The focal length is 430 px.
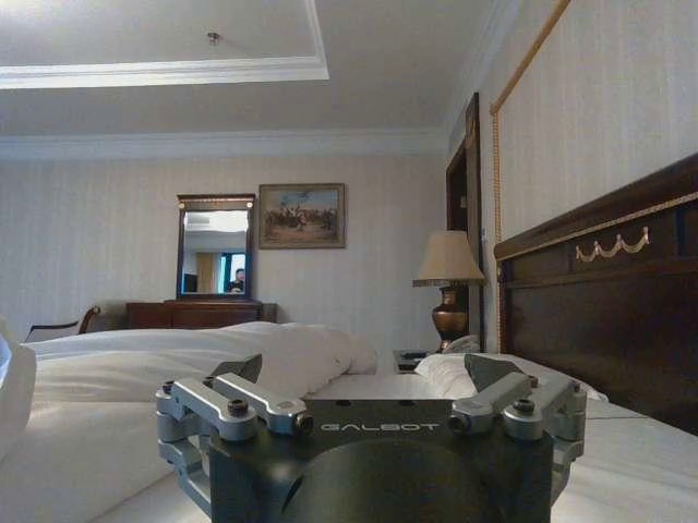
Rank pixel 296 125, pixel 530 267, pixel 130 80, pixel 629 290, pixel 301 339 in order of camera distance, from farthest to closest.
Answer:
pixel 296 125, pixel 130 80, pixel 530 267, pixel 301 339, pixel 629 290

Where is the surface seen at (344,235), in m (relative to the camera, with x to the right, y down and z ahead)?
(0.003, -0.263, 3.903)

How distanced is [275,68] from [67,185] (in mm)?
2543

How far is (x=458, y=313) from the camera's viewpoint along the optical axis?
2.45 m

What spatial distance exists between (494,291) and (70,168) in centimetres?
407.6

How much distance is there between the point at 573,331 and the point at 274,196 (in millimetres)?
3083

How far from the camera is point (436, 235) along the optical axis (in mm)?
2561

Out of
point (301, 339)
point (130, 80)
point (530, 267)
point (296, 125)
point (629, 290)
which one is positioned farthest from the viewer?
point (296, 125)

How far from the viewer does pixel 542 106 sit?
5.557ft

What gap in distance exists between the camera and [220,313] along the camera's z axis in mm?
3418

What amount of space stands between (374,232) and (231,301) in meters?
1.41

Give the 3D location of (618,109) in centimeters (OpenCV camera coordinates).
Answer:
(75.2, -42.5, 115.5)

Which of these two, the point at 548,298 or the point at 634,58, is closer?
the point at 634,58

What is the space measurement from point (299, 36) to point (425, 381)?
2.29 metres

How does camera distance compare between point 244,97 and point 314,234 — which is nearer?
point 244,97

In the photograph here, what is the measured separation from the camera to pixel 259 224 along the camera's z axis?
3958 millimetres

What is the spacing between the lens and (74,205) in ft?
13.43

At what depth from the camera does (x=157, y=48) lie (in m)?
2.86

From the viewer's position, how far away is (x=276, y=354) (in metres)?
1.25

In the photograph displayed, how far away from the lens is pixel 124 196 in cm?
406.9

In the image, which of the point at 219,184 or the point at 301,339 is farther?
the point at 219,184

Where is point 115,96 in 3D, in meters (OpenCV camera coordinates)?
(-1.782, -1.314, 3.300)

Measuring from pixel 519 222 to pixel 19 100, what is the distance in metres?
3.86
